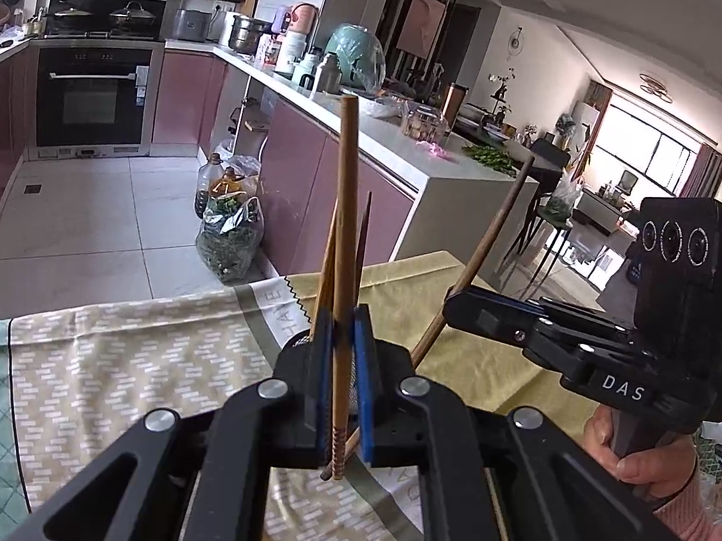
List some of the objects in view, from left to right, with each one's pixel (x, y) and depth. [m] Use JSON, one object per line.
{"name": "black built-in oven", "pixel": [91, 100], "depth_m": 1.794}
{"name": "silver cooking pot", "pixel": [133, 16], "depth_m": 1.753}
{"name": "clear plastic bottle", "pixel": [210, 172], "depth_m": 1.738}
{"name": "plastic bag", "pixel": [230, 234], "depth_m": 1.397}
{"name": "silver cooking pot", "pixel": [246, 32], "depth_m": 1.869}
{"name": "green leafy vegetable", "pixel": [496, 159], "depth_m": 1.108}
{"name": "black chair", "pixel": [547, 179], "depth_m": 2.196}
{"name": "plastic bag", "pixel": [560, 206], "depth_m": 2.234}
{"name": "black chair", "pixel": [628, 180], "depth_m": 5.092}

